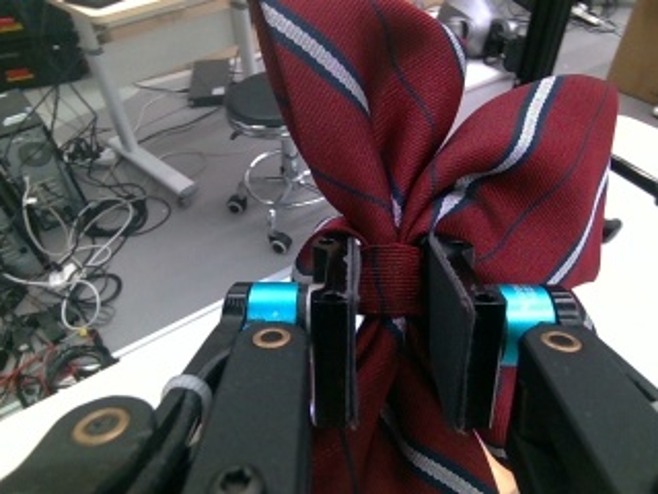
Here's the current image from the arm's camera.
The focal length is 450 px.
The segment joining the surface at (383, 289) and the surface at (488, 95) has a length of 2.19 meters.
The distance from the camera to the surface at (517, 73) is 1.40 meters.
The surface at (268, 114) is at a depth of 1.13 meters.
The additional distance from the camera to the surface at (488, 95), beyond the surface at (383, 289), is 1.94 meters.
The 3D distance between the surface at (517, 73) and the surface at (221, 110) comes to 1.28 meters.
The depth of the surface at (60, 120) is 2.01 meters.
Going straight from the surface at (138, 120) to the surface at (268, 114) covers 1.15 meters.
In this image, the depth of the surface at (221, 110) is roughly 2.06 meters.
